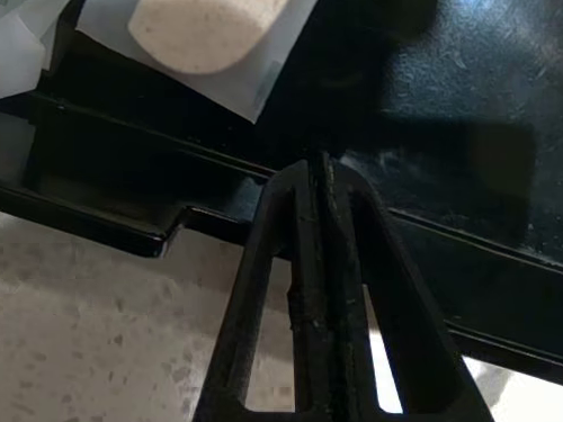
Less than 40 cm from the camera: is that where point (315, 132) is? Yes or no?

yes

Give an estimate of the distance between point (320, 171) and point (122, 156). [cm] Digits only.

3.7

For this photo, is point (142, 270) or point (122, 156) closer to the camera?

point (122, 156)

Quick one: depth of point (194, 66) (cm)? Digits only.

14.0

